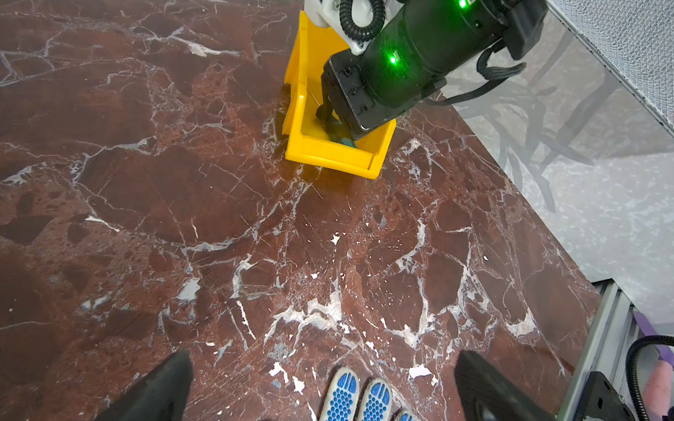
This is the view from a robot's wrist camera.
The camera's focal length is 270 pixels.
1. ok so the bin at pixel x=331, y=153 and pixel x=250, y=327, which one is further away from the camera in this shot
the bin at pixel x=331, y=153
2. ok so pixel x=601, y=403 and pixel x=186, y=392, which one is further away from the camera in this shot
pixel x=601, y=403
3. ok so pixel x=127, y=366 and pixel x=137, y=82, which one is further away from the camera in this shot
pixel x=137, y=82
